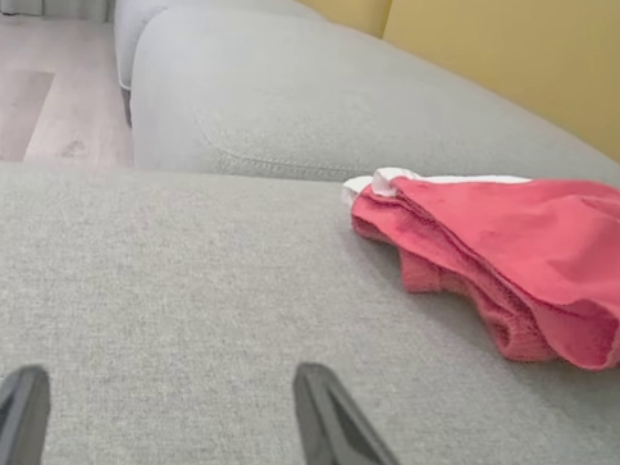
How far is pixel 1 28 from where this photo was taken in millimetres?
2872

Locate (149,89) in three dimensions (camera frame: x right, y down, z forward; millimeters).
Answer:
(-294, -263, 1157)

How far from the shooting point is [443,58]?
144.7 centimetres

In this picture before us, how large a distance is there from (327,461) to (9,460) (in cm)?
4.3

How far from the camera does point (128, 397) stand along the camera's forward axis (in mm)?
208

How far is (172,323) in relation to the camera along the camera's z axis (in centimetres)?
25.4

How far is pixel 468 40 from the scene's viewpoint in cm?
136.4

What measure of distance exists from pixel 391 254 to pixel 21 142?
1421mm

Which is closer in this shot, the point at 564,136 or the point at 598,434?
the point at 598,434

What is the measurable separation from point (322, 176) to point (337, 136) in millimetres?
62

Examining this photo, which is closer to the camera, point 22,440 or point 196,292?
point 22,440

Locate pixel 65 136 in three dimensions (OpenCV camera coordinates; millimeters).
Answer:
(-646, -264, 1629)

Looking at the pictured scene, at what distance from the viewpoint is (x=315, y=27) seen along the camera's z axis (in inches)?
54.97

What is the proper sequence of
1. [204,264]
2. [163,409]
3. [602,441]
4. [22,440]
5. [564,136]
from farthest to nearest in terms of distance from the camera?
[564,136], [204,264], [602,441], [163,409], [22,440]

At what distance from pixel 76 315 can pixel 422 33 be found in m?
1.43

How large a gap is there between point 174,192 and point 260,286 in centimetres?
12.6

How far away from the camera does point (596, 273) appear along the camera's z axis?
29.3 centimetres

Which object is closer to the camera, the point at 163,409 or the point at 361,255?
the point at 163,409

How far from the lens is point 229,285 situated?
0.956 ft

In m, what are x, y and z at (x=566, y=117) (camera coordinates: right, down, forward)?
(0.371, -0.165, 1.064)

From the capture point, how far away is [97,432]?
19.1cm

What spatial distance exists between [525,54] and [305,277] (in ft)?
3.26

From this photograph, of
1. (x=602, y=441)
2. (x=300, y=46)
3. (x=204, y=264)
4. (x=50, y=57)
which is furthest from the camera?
(x=50, y=57)
